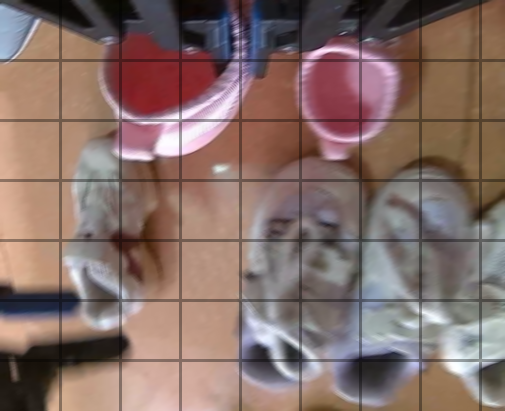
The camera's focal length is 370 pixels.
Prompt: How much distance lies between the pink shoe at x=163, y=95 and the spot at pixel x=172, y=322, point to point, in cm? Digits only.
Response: 27.2

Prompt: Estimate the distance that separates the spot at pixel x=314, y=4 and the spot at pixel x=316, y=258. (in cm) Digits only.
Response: 17.6

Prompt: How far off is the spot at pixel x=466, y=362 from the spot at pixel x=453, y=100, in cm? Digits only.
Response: 18.0

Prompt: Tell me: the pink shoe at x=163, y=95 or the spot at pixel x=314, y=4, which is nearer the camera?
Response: spot at pixel x=314, y=4

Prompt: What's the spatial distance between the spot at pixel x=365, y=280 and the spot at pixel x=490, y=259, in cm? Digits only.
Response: 8.6

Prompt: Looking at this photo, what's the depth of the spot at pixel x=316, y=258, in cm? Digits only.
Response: 22.8

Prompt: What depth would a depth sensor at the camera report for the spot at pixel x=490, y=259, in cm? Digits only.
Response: 20.6

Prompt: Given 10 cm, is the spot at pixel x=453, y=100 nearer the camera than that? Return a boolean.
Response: false

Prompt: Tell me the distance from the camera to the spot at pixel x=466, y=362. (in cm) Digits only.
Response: 21.2

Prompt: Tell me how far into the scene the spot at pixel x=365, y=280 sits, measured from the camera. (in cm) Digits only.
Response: 22.3

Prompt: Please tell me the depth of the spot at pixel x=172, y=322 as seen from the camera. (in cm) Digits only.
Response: 35.1

